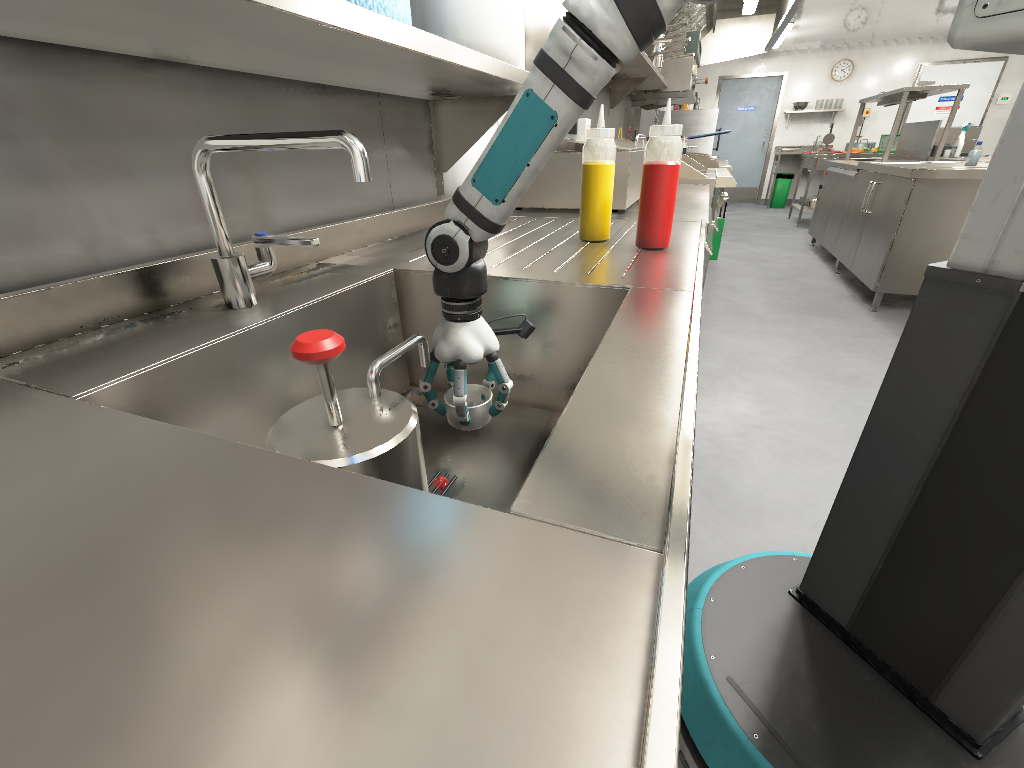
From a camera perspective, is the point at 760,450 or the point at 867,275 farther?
the point at 867,275

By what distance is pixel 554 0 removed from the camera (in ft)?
6.185

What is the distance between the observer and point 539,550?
238 millimetres

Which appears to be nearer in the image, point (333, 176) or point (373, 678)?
point (373, 678)

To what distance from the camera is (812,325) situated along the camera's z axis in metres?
2.929

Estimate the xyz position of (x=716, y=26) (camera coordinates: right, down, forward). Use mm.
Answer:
(2454, -4290, 5407)

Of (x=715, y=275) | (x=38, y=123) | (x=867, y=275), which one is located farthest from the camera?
(x=715, y=275)

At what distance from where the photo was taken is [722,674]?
30.49 inches

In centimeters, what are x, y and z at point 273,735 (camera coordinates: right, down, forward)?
(-8.7, 12.9, 16.5)

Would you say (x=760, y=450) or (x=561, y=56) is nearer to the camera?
(x=561, y=56)

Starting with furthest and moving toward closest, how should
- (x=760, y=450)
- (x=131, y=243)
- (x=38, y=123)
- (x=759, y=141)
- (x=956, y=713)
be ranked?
(x=759, y=141)
(x=760, y=450)
(x=956, y=713)
(x=131, y=243)
(x=38, y=123)

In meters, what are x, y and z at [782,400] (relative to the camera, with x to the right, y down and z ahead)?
(1.256, 0.077, 2.093)

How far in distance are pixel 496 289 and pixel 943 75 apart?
10076 mm

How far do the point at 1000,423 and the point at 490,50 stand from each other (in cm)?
101.9

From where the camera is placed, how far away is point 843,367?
2381 mm

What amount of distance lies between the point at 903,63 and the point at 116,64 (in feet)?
33.865

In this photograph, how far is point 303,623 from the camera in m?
0.204

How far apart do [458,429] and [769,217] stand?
8014 mm

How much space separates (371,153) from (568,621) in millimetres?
1067

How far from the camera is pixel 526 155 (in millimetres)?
513

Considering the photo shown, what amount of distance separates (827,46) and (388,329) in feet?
32.205

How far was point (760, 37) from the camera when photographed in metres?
5.310

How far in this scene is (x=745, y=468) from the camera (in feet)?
5.458
